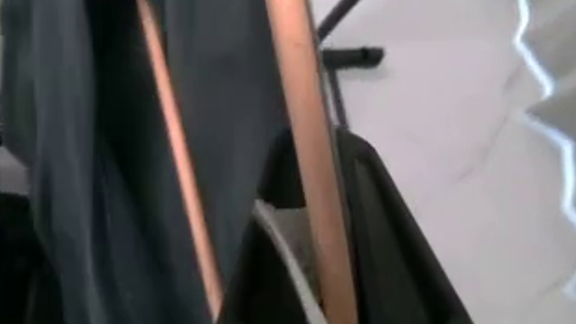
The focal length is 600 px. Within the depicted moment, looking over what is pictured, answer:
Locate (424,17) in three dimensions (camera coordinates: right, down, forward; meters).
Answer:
(0.312, -0.330, 1.383)

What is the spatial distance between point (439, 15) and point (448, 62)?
11.5cm

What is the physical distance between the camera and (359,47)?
4.281ft

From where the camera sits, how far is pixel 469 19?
4.677 feet

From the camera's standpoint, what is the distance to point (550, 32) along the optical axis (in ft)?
4.56

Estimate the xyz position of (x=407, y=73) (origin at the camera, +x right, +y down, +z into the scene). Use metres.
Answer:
(0.263, -0.194, 1.330)

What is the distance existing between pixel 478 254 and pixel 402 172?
237 mm

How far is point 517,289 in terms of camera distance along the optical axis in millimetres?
1285

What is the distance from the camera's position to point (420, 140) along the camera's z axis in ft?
4.26

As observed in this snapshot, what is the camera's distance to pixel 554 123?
1396 millimetres

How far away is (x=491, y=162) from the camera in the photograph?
1345 mm

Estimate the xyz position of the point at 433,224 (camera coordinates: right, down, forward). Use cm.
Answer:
(30.2, 12.9, 125.7)

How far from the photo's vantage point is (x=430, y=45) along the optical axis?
1.37 meters

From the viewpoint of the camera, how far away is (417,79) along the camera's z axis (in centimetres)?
133.4

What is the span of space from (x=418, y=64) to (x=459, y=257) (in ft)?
1.41
